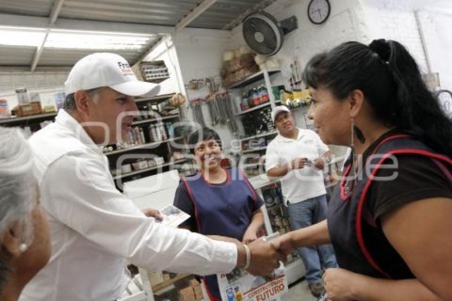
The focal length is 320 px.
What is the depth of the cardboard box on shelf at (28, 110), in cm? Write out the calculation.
Edge pixels: (14, 111), (41, 107)
True size ≈ 36.2 cm
Size in pixels = √((41 - 14)² + (111 - 107)²) = 27 px
Depth = focal length × true size / size in pixels = 320 × 36.2 / 27 = 429.0 cm
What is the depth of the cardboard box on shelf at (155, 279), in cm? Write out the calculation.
Edge pixels: (148, 278), (163, 278)
True size ≈ 12.9 cm
Size in pixels = 163 - 148 = 15 px
Depth = focal length × true size / size in pixels = 320 × 12.9 / 15 = 275.2 cm
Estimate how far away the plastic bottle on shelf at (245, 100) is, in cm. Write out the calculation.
Edge pixels: (243, 92), (245, 110)
True size ≈ 31.1 cm
Size in pixels = √((245 - 243)² + (110 - 92)²) = 18 px
Depth = focal length × true size / size in pixels = 320 × 31.1 / 18 = 552.9 cm
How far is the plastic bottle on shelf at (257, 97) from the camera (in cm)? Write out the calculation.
Edge pixels: (254, 88), (257, 105)
True size ≈ 29.5 cm
Size in pixels = √((257 - 254)² + (105 - 88)²) = 17 px
Depth = focal length × true size / size in pixels = 320 × 29.5 / 17 = 555.3 cm
